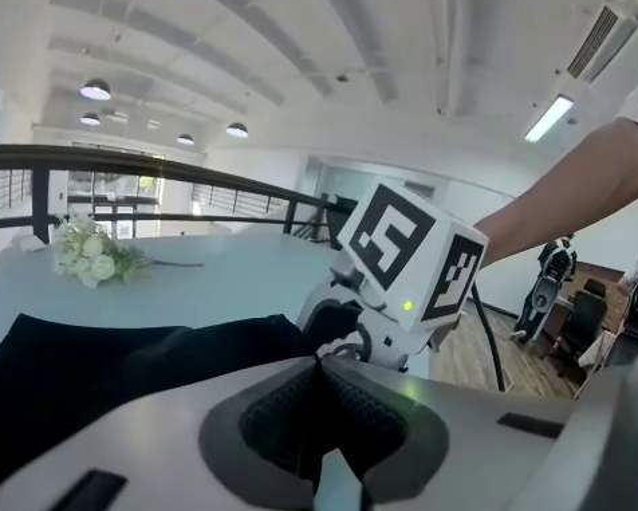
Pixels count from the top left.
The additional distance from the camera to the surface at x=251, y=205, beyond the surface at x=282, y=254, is 4.7m.
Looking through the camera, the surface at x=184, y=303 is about 0.3m away.
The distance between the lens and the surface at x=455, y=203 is 3.5m.
